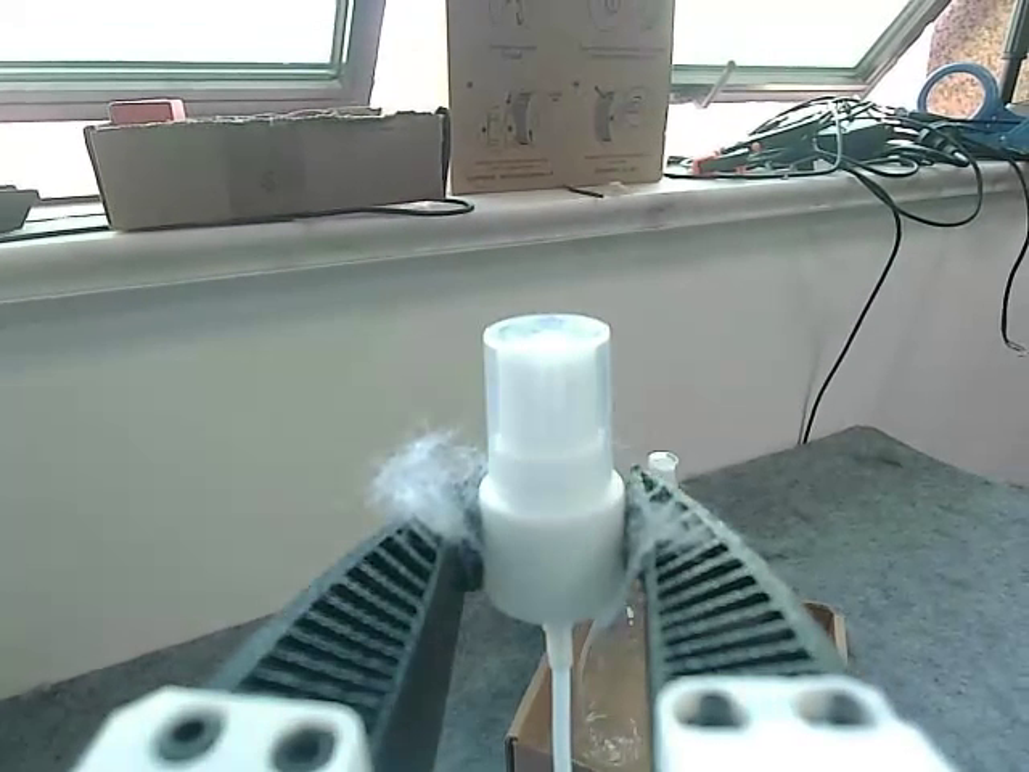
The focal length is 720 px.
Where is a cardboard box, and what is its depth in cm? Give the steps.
Position in the image: (319, 161)
Edges: (96, 178), (444, 156)
Size in the image = sqrt((444 - 96)**2 + (178 - 156)**2) = 349 px
Actual size ~ 17.3 cm
Distance = focal length * actual size / size in the image = 720 * 17.3 / 349 = 35.7 cm
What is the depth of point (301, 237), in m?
0.396
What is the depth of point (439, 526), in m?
0.121
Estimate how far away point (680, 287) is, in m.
0.562
